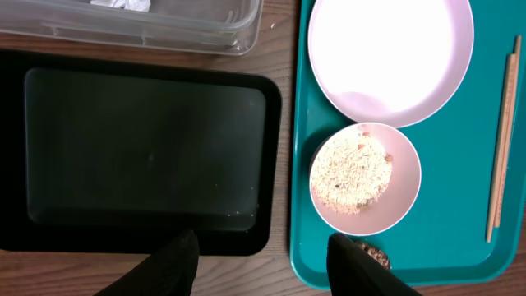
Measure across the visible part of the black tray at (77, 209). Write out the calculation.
Physical span: about 19.9 cm
Opposite edges: (136, 253), (140, 65)
Span in pixels = sqrt((140 - 136)^2 + (253 - 65)^2) = 188 px
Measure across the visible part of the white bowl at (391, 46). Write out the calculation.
Physical span: about 17.7 cm
Opposite edges: (311, 63), (468, 63)
Span in pixels = 468 - 311 = 157 px
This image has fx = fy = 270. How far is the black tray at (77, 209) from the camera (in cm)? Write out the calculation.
Depth = focal length * physical span / span in pixels = 270 * 19.9 / 188 = 28.6 cm
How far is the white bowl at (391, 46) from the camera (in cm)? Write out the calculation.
Depth = focal length * physical span / span in pixels = 270 * 17.7 / 157 = 30.4 cm
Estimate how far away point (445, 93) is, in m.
0.298
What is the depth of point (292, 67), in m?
0.298
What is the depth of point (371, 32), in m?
0.296
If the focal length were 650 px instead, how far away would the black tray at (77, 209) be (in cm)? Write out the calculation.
Depth = focal length * physical span / span in pixels = 650 * 19.9 / 188 = 68.8 cm
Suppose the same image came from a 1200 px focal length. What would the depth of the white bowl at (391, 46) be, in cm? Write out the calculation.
Depth = focal length * physical span / span in pixels = 1200 * 17.7 / 157 = 135.3 cm
